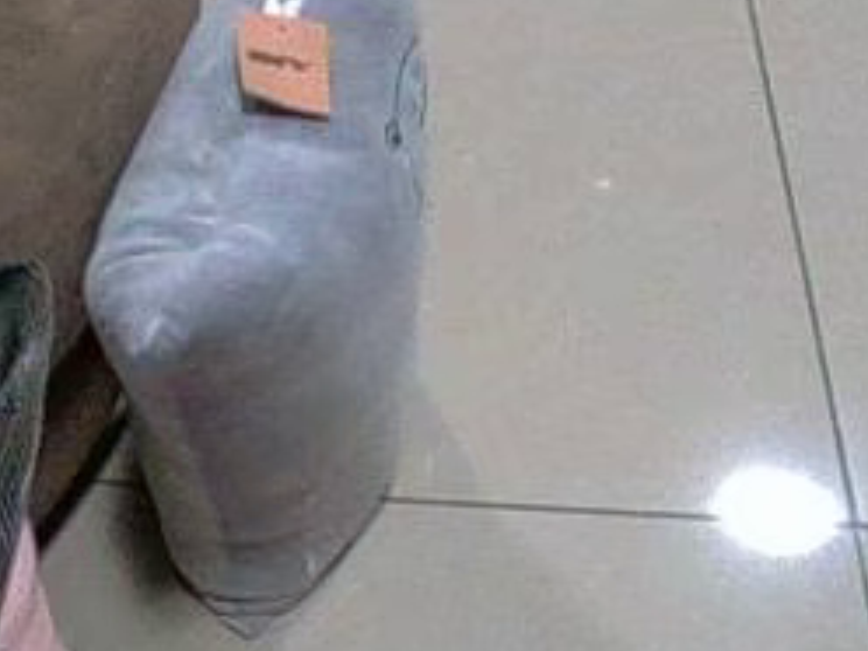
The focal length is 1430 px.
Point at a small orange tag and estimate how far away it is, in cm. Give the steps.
Position in the image: (278, 47)
Opposite edges: (239, 64), (327, 64)
Apparent span = 327 - 239 = 88 px
True span ~ 3.7 cm
Depth = focal length * true span / apparent span = 1430 * 3.7 / 88 = 60.1 cm
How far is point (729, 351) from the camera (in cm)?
97.1
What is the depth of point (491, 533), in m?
0.874
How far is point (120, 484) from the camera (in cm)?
87.7
